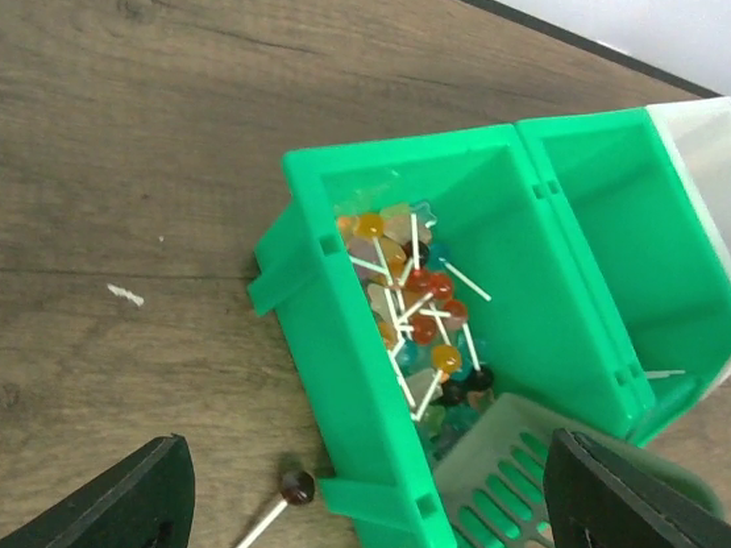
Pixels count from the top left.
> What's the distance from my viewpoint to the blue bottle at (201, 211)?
Not in frame.
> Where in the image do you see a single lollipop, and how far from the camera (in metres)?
(294, 488), 0.209 meters
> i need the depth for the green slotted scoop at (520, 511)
0.198 meters.
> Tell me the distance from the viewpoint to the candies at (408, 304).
0.259 meters.
